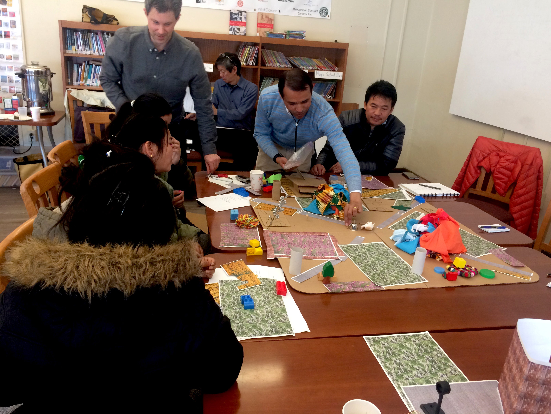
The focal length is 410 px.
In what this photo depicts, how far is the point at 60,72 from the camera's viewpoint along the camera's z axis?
172 inches

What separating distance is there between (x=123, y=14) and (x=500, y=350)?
14.8 feet

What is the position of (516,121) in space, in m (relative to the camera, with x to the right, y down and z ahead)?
(1.98, -0.70, 3.37)

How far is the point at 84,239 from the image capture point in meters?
0.85

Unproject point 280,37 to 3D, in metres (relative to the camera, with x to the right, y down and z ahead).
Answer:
(0.05, -1.83, 4.44)

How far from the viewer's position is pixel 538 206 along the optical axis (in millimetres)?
2820

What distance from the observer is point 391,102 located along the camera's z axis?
266cm

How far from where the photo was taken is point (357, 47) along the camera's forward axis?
16.0 ft

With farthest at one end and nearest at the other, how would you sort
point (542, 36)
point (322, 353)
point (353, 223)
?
point (542, 36)
point (353, 223)
point (322, 353)

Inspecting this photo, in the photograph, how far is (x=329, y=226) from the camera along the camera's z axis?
6.12ft

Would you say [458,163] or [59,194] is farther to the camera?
[458,163]

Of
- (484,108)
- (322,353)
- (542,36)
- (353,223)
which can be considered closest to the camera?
(322,353)

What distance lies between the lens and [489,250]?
1.72m

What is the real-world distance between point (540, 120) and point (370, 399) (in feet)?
10.1

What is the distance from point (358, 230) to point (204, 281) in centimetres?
78

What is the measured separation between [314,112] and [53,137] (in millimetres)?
3008

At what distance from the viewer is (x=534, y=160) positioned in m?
2.75

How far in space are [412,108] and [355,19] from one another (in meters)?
1.28

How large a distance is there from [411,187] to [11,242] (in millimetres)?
2027

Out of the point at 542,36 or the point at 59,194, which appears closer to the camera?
the point at 59,194

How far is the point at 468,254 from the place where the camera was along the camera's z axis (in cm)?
167

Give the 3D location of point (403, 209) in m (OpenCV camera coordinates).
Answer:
(0.66, 0.01, 2.11)

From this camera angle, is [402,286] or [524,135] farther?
[524,135]
